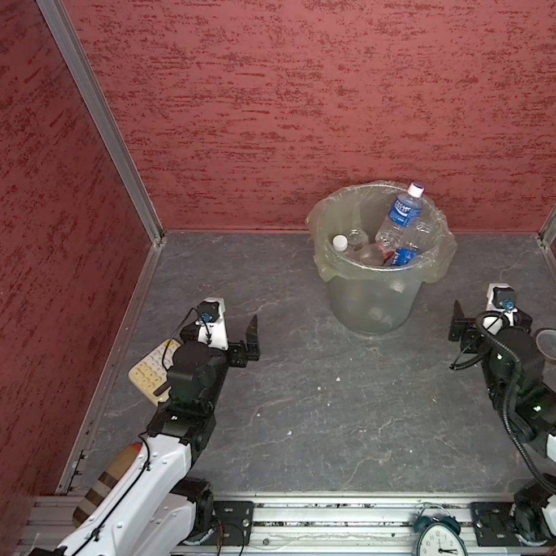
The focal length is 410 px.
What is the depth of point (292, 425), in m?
0.881
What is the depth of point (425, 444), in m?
0.856
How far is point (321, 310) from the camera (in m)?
1.069
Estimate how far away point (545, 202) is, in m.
1.183
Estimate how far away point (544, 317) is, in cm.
106.0
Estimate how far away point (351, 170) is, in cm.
109.4
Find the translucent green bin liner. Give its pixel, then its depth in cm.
(375, 228), 97.0 cm
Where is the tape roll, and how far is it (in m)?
(553, 345), 1.003 m
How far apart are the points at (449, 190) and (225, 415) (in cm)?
81.5
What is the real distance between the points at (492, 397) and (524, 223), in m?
0.760
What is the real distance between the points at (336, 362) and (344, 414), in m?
0.125
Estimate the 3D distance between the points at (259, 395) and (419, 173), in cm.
69.1
